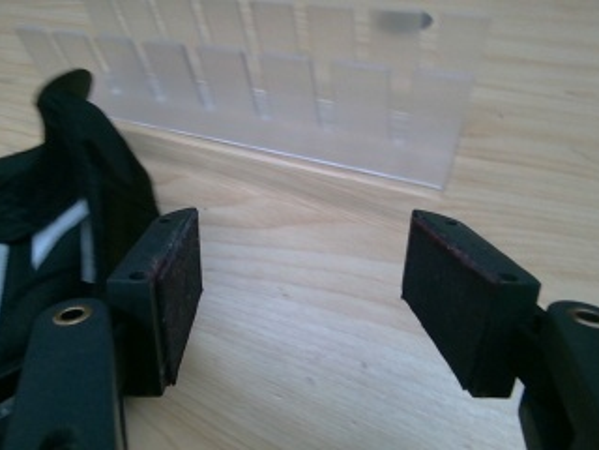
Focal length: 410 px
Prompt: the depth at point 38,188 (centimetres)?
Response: 22.8

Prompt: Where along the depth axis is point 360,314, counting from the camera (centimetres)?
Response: 18.3

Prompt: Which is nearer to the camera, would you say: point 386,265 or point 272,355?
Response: point 272,355

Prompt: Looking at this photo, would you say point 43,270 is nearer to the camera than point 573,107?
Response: Yes.

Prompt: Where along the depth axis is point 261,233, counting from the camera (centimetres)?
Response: 21.6

